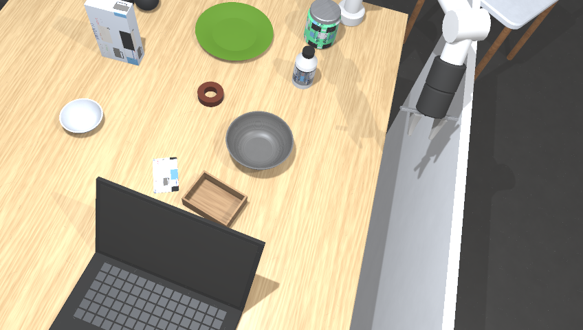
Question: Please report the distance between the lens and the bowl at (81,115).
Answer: 109.9 centimeters

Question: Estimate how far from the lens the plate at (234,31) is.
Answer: 127.4 centimeters

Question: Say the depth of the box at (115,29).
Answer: 108.9 centimeters

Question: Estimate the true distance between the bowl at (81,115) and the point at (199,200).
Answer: 35.0 centimeters

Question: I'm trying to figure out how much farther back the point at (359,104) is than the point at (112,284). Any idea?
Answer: 29.0 centimeters

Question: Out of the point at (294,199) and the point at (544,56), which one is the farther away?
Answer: The point at (544,56)

